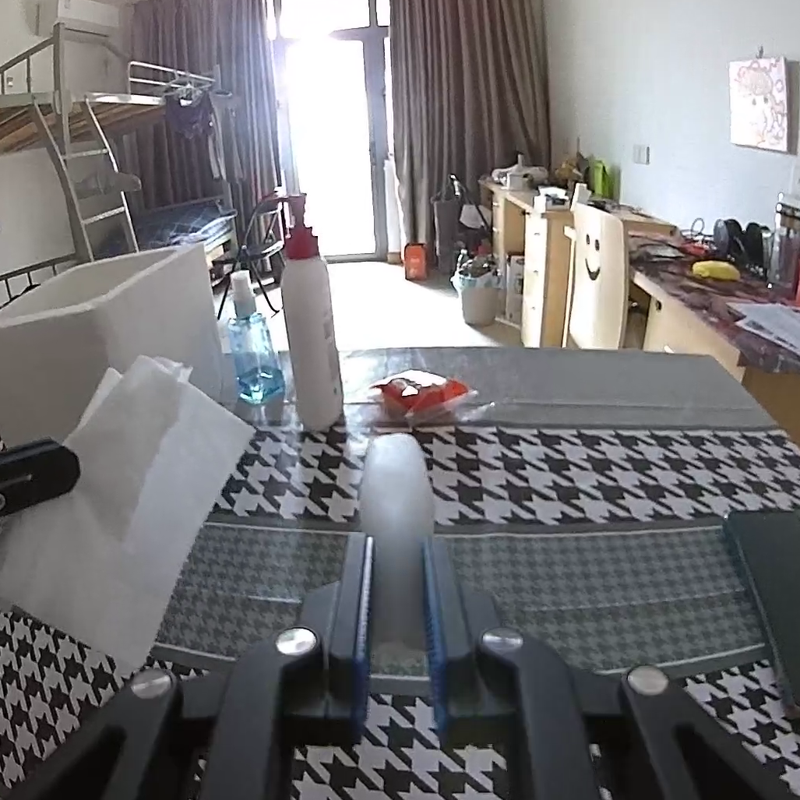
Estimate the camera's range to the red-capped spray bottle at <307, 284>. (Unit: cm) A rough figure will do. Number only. 35
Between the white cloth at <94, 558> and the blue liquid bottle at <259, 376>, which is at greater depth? blue liquid bottle
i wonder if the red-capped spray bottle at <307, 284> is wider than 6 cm No
